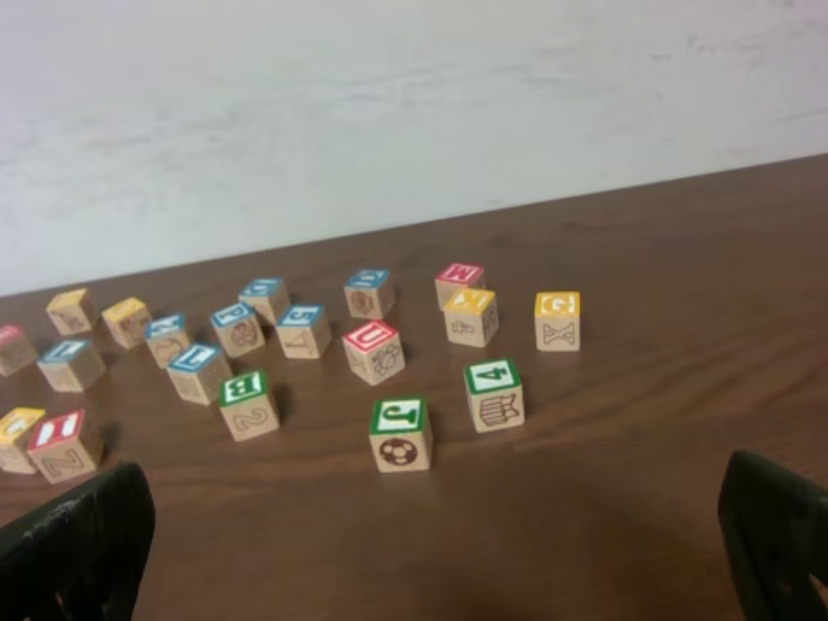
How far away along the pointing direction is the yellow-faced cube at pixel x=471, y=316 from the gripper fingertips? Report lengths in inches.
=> 11 in
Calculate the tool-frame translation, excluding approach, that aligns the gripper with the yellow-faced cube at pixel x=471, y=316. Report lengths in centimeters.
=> right: 3 cm; down: 10 cm
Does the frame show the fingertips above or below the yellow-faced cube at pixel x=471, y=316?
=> below
